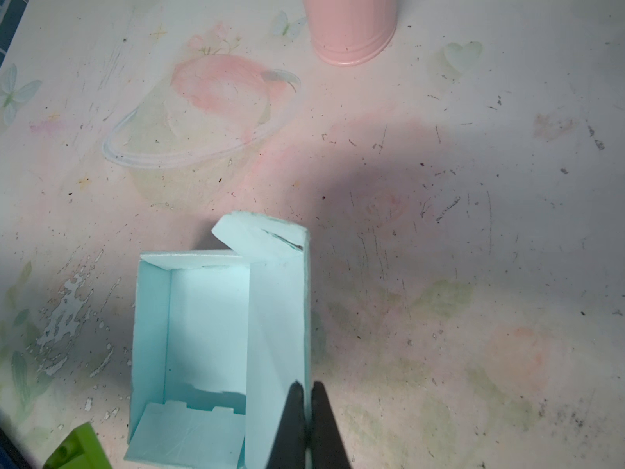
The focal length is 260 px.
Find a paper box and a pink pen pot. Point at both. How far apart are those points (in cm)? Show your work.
Paper box: at (223, 316), depth ≈ 25.6 cm
Pink pen pot: at (350, 26), depth ≈ 24.8 cm
Offset in the image plane ≈ 28.4 cm
Depth offset = 25.6 - 24.8 = 0.8 cm
Total distance = √(offset in the image plane² + depth offset²) = √(28.4² + 0.8²) = 28.4 cm
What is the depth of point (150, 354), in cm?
24.4
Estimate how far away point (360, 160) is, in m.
0.26
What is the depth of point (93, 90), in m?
0.39
